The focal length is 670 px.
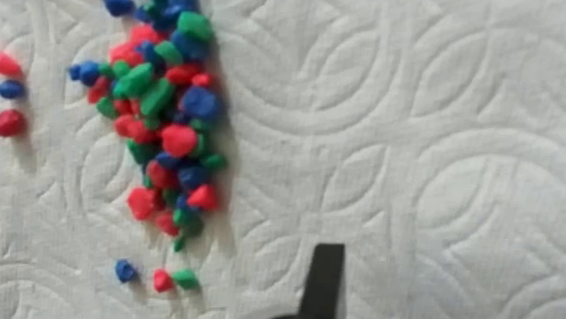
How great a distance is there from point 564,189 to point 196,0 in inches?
3.87

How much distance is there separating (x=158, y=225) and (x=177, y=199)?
1.5 centimetres

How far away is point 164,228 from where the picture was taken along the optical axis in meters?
0.19

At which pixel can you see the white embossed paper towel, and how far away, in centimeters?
[431,101], 14.8 centimeters

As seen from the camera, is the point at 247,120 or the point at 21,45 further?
the point at 21,45

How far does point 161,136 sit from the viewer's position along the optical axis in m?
0.18

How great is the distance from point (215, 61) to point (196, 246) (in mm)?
52

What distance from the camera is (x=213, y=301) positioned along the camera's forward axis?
194mm

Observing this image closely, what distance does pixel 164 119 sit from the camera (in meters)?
0.18

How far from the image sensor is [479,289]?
15.3cm

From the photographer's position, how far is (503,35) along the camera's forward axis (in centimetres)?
13.7

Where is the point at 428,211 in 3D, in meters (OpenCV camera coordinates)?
(0.034, 0.012, 0.154)

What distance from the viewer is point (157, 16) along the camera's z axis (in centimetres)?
17.4

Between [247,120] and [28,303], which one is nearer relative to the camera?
[247,120]

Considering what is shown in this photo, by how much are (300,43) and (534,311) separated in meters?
0.08

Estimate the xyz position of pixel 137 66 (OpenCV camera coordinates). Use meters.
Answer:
(-0.036, -0.023, 0.178)

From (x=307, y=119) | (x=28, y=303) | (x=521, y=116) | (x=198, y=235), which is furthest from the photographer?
(x=28, y=303)

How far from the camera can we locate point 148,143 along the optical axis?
186mm
